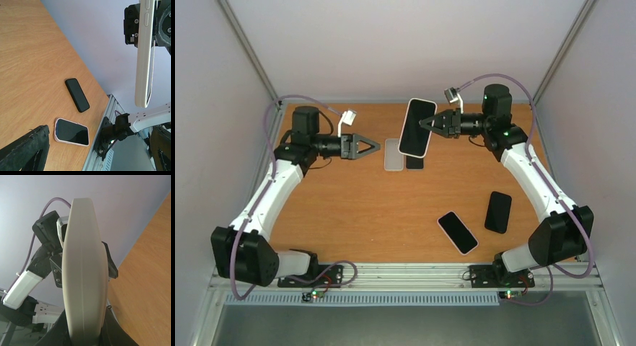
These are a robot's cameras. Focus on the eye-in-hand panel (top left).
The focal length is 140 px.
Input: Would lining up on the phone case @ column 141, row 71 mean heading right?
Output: Yes
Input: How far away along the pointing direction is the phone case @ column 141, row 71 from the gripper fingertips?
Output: Approximately 5.5 centimeters
